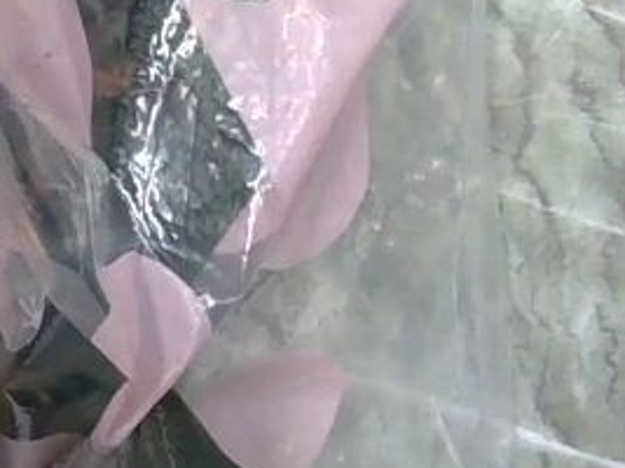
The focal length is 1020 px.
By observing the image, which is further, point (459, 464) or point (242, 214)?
point (459, 464)

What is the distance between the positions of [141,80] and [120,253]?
0.081ft

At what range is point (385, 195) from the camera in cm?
18.4

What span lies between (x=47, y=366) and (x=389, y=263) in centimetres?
7.0

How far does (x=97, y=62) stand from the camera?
13.9 cm

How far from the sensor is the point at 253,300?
0.182 metres

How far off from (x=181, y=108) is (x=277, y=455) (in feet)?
0.218

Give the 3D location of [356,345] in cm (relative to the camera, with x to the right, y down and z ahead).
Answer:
(0.7, 2.0, 18.7)

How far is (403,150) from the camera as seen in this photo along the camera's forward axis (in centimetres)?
18.4

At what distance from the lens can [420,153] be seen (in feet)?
0.606

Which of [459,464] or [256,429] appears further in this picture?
[459,464]

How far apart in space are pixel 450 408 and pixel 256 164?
0.232 ft

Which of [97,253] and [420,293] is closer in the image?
[97,253]

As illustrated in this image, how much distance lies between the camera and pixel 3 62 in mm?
132

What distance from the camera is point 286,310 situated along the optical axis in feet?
0.604

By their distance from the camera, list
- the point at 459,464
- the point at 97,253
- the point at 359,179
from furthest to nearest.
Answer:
the point at 459,464
the point at 359,179
the point at 97,253

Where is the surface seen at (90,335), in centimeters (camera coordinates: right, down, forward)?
(-3.0, 1.4, 13.4)

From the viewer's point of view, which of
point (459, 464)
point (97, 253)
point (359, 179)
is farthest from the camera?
point (459, 464)

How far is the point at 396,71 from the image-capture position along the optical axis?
0.596ft

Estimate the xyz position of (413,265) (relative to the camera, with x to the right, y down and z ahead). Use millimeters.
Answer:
(17, 6, 187)

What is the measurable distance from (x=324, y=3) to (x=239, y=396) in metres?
0.066

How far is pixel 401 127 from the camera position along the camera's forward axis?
18.3 centimetres
